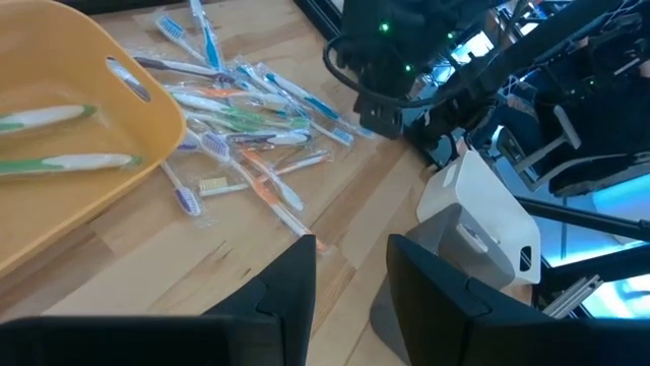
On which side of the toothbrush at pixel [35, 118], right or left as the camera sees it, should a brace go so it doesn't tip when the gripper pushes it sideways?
left
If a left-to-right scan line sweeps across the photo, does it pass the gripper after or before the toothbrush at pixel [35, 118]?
after
